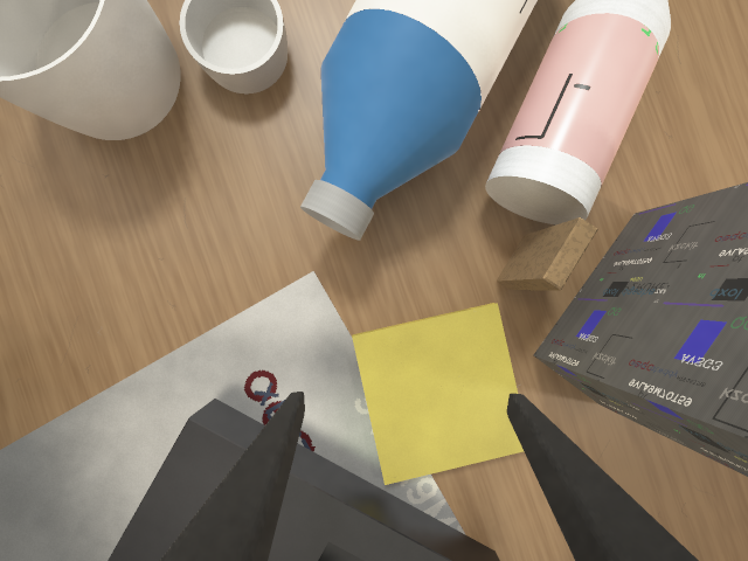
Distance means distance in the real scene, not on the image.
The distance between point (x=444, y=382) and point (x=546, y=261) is 0.080 m.
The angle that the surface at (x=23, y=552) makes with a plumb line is 90 degrees.
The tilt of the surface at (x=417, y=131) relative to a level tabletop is 46 degrees.
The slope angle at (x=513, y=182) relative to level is 90 degrees.
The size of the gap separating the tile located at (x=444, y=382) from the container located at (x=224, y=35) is 0.138 m.
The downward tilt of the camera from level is 88 degrees.
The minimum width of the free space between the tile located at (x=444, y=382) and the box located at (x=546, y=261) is 0.011 m.
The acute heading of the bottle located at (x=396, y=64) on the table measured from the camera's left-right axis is 62 degrees.
